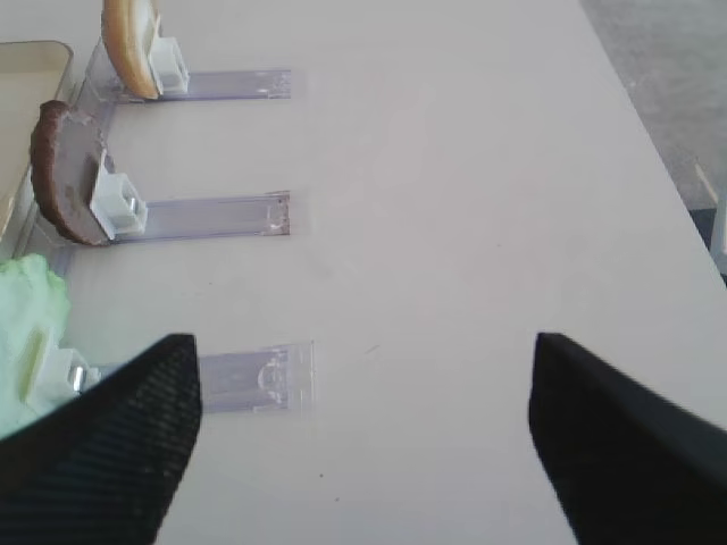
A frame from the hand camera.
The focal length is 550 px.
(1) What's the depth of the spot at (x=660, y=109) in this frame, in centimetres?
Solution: It's about 169.4 centimetres away.
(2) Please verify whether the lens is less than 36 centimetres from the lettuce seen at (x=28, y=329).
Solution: Yes
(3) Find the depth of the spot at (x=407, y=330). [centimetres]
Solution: Looks like 34.7 centimetres.
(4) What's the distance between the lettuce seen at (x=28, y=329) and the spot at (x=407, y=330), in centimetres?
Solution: 20.7 centimetres
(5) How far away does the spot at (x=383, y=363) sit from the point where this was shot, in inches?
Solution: It's 13.1 inches away.
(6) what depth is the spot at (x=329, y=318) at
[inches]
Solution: Estimated at 13.8 inches.
